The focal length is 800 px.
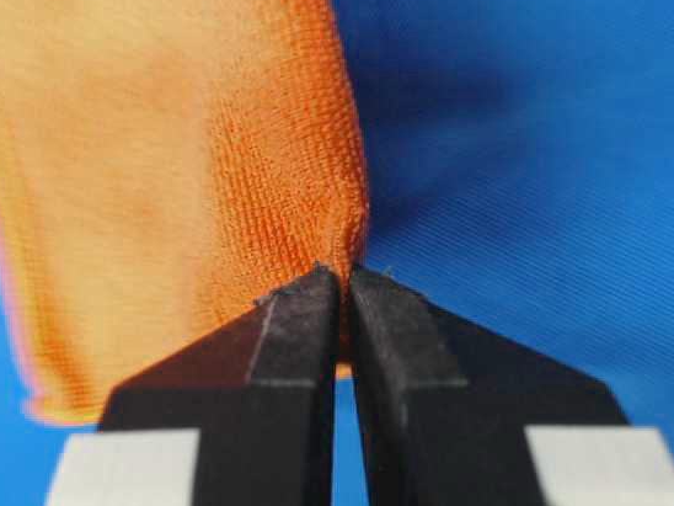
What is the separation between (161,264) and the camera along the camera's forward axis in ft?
0.670

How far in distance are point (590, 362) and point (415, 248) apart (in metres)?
0.056

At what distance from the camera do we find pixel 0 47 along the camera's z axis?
20.6 cm

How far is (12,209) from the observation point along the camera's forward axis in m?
0.215

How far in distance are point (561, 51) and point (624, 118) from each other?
0.080ft

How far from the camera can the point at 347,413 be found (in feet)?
0.729

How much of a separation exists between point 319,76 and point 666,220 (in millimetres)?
102

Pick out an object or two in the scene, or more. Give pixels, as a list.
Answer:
- cloth (344, 248)

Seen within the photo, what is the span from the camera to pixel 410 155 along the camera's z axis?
219 mm

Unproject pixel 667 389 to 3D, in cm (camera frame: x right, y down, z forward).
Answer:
(8.7, 3.6, 21.4)

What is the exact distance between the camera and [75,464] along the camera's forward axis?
7.3 centimetres

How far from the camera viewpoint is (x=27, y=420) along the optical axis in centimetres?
23.3

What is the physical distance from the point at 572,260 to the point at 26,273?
148 millimetres

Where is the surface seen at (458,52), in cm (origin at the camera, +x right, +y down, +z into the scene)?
(3.3, -5.4, 21.7)

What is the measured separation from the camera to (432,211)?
0.219m
